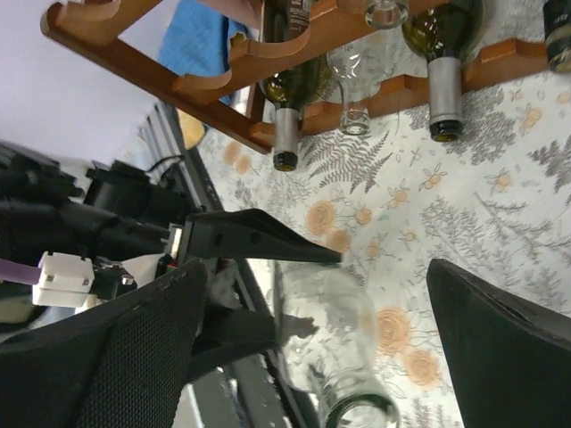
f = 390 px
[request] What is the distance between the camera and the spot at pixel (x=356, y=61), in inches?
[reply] Maybe 15.5 in.
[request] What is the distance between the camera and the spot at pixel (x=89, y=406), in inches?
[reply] Maybe 3.0 in.
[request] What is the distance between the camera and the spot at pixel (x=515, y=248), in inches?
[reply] Maybe 11.3 in.
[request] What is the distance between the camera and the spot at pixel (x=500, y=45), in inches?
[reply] Maybe 11.7 in.
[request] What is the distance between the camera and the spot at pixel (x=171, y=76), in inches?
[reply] Maybe 16.5 in.
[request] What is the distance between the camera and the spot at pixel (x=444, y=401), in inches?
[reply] Maybe 11.4 in.
